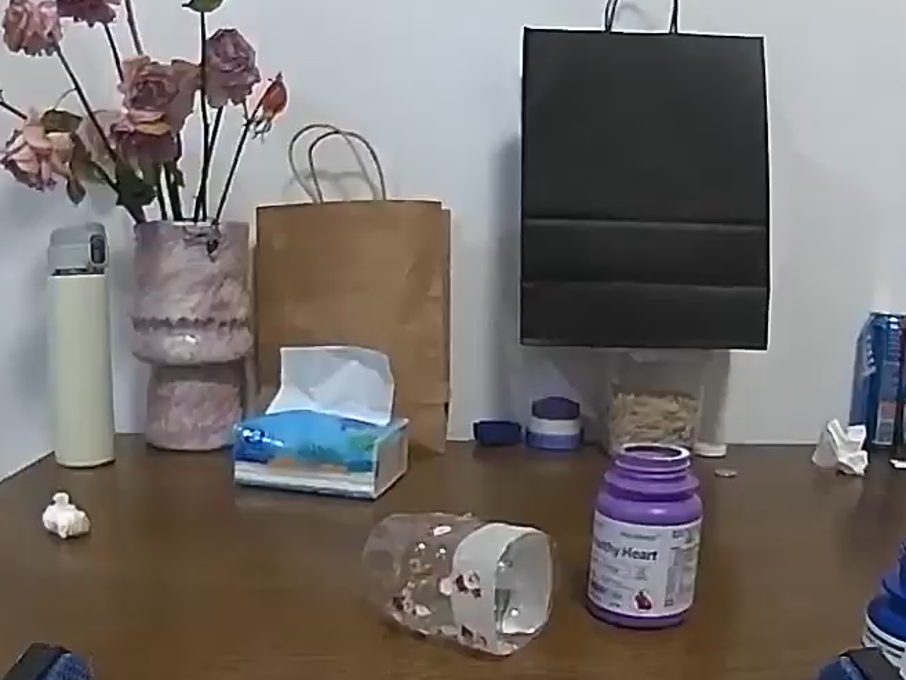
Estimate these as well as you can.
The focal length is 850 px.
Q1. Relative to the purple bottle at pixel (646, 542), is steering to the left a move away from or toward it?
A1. away from

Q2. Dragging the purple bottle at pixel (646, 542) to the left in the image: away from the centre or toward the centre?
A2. toward the centre

